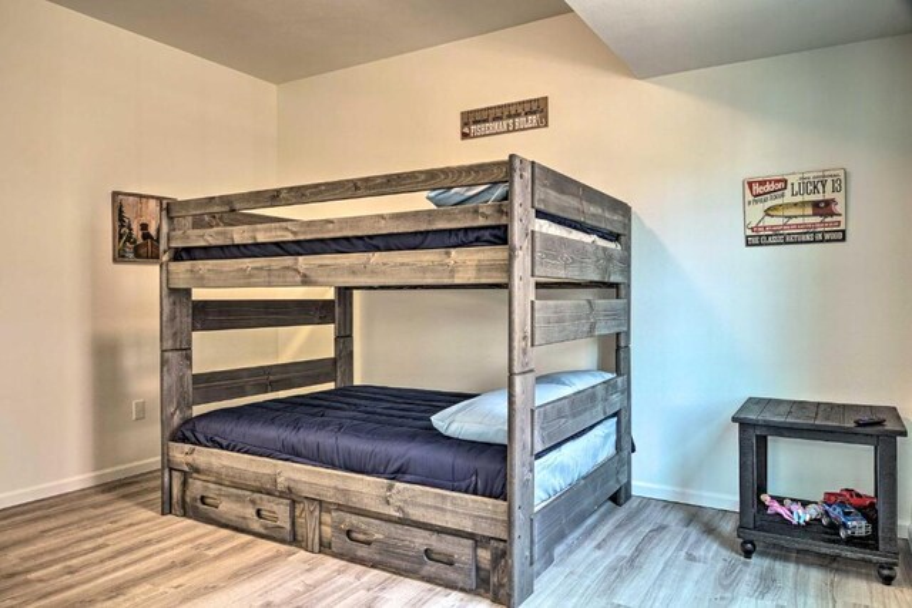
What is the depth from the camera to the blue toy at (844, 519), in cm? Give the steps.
Edges: (822, 504), (871, 534)
True span parallel to the image plane ~ 22.5 cm
Apparent span = sqrt((871 - 822)**2 + (534 - 504)**2) = 57 px
Focal length ~ 630 px
Depth = focal length * true span / apparent span = 630 * 22.5 / 57 = 248.7 cm
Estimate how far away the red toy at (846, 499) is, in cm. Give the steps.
Edges: (823, 494), (876, 501)
True span parallel to the image plane ~ 22.5 cm
Apparent span = sqrt((876 - 823)**2 + (501 - 494)**2) = 53 px
Depth = focal length * true span / apparent span = 630 * 22.5 / 53 = 267.5 cm
